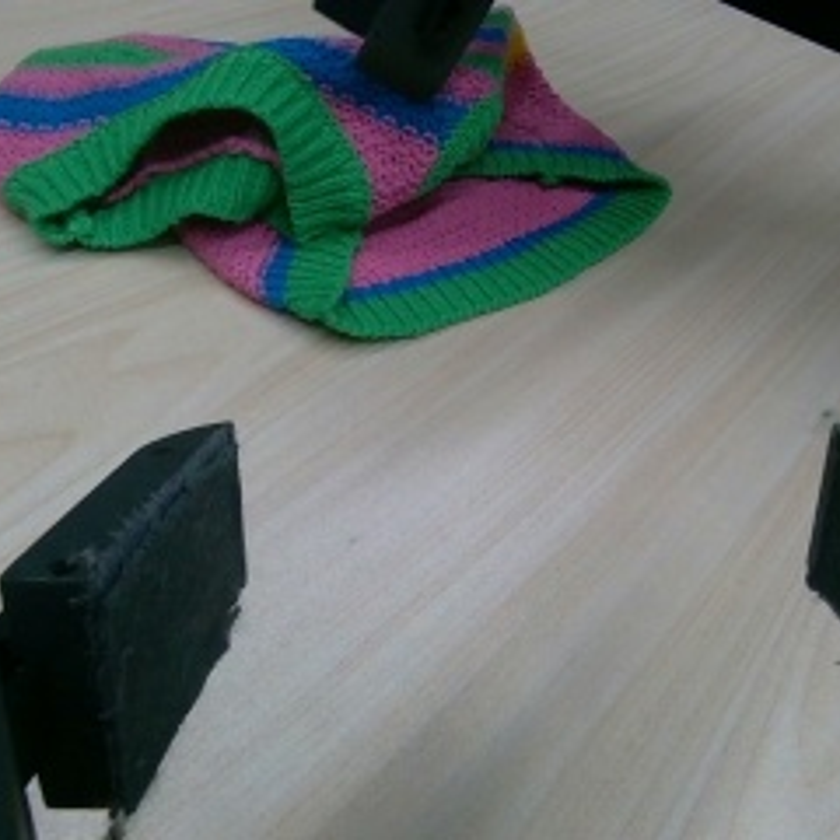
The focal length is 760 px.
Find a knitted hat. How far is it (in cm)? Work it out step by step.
Pixel: (386, 211)
Edges: (8, 203), (630, 162)
Size in pixels = √((630 − 8)² + (203 − 162)²) = 623 px
Actual size ≈ 20.9 cm
Distance from the camera = focal length × actual size ÷ size in pixels = 760 × 20.9 ÷ 623 = 25.5 cm
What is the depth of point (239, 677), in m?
0.150
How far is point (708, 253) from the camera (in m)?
0.273
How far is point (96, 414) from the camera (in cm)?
18.6
